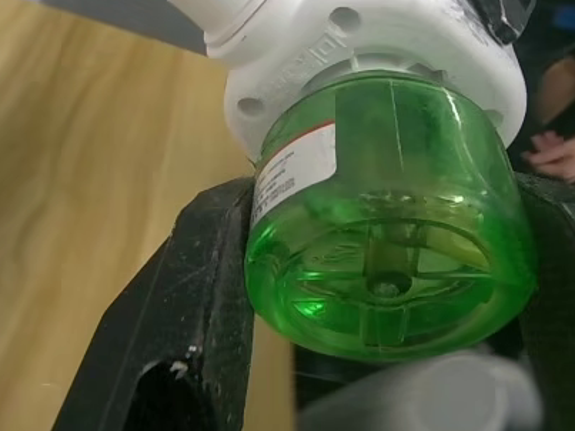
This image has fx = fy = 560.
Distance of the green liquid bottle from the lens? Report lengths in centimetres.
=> 7.7 cm
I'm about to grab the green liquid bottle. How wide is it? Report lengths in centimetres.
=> 3.8 cm
